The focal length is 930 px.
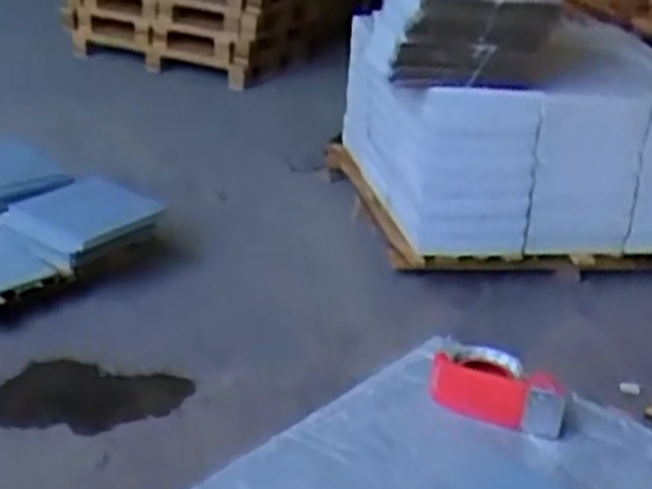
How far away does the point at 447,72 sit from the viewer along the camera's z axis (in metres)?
2.761

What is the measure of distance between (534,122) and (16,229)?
158.7cm

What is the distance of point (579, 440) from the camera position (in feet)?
3.363

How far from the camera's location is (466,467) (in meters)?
0.950

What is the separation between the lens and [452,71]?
274.7cm

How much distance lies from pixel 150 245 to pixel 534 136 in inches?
47.36

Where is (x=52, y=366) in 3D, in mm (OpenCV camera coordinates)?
(-670, 298, 2247)

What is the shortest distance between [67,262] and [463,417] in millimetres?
1858

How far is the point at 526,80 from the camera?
111.28 inches

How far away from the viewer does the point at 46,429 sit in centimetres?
194.9

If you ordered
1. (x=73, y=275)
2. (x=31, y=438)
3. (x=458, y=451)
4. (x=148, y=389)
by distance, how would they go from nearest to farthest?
(x=458, y=451) → (x=31, y=438) → (x=148, y=389) → (x=73, y=275)

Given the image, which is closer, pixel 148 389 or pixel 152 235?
pixel 148 389

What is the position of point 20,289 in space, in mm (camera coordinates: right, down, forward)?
(-832, 123, 2495)

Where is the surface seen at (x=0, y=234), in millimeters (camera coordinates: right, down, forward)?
(-977, -32, 2754)

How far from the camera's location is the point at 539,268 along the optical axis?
2.898m

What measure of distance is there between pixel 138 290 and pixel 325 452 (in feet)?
5.699

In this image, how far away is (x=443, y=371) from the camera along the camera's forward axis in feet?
3.485

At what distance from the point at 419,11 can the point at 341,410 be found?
1971mm

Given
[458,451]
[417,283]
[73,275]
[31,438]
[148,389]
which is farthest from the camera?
[417,283]

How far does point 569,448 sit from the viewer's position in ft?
3.303

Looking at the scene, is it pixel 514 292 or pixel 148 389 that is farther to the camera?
pixel 514 292

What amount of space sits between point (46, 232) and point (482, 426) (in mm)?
2028
